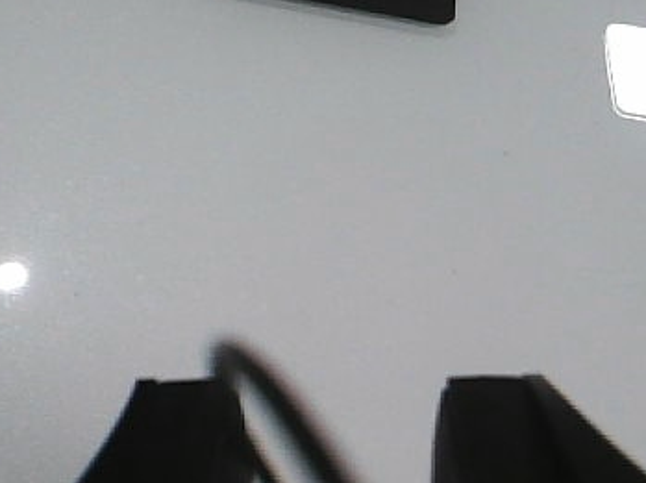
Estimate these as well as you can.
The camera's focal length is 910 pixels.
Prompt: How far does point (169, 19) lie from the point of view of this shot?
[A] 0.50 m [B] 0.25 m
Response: [A]

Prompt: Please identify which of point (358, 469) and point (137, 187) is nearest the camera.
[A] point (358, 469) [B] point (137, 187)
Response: [A]

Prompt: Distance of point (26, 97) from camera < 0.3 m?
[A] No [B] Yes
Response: [A]

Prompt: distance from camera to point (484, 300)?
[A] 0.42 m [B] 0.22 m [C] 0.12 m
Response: [A]

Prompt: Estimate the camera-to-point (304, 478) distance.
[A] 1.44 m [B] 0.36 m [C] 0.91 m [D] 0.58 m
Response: [B]

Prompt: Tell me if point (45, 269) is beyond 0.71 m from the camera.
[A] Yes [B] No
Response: [B]

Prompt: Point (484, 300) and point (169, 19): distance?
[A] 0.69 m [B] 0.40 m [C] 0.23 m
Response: [C]

